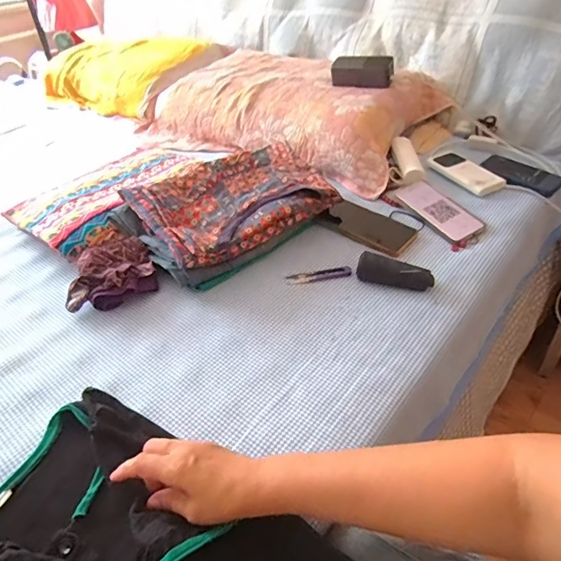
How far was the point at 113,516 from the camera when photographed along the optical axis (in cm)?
42.0

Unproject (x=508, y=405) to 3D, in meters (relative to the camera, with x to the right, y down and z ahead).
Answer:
(0.546, 0.299, 1.041)

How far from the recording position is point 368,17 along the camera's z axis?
3.614 feet

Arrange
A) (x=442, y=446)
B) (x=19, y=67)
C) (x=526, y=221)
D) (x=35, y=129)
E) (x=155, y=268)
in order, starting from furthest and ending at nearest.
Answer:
1. (x=19, y=67)
2. (x=35, y=129)
3. (x=526, y=221)
4. (x=155, y=268)
5. (x=442, y=446)

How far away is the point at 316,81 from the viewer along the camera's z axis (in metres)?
1.003

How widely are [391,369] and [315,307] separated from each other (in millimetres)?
140

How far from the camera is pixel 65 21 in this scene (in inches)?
80.67

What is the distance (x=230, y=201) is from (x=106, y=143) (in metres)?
0.614

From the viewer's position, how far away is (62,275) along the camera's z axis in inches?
27.69

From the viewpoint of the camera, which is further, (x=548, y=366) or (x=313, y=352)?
(x=548, y=366)

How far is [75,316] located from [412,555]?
0.512 m

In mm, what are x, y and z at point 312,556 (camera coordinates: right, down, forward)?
(28, 242, 382)

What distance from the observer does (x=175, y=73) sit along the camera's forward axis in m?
1.213

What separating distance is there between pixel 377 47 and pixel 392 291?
75.6 centimetres

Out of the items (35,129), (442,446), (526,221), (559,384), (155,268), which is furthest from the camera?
(35,129)

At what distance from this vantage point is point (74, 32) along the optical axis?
209.0cm

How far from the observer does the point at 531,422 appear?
1003 mm

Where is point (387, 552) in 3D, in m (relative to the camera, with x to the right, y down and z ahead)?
(0.095, 0.242, 0.386)

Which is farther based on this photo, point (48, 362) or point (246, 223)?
point (246, 223)

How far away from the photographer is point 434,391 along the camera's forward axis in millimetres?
601

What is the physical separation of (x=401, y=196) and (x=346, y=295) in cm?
27.2

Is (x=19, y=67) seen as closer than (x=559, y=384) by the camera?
No

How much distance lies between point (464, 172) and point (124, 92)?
927 mm
